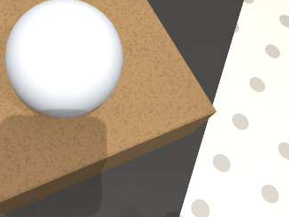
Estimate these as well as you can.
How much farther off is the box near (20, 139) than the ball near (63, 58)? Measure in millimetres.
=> 23
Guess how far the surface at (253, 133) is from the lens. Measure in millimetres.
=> 220
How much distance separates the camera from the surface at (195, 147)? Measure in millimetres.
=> 204
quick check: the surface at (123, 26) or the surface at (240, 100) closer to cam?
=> surface at (123, 26)
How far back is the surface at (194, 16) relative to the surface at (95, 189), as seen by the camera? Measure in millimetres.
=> 60
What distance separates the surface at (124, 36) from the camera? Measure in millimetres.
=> 186
